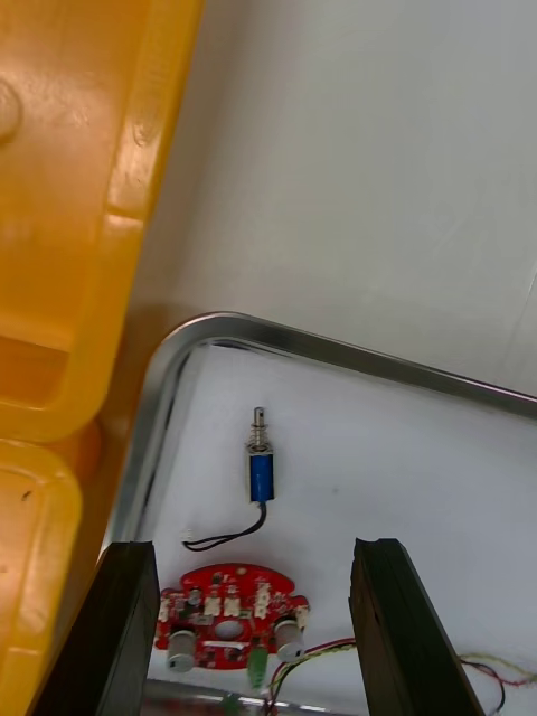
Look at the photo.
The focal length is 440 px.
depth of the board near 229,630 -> 0.264 m
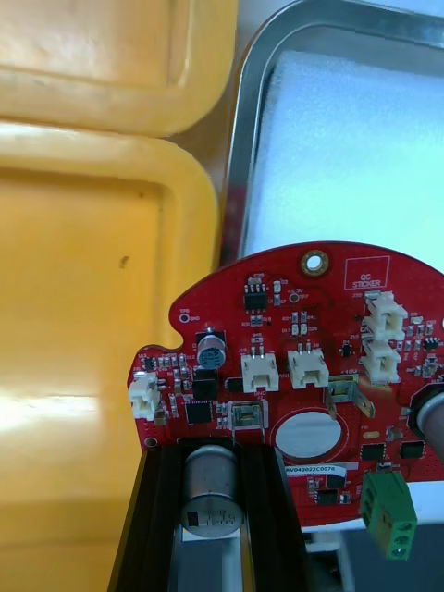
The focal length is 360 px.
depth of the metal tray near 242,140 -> 0.167 m
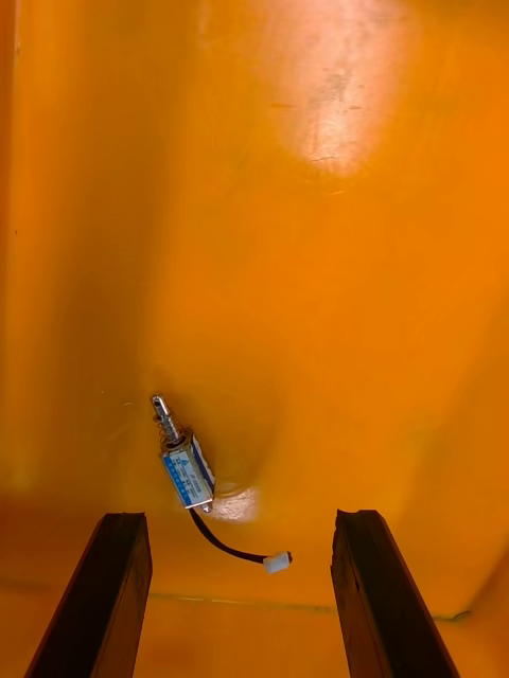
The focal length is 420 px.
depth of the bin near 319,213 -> 0.151 m
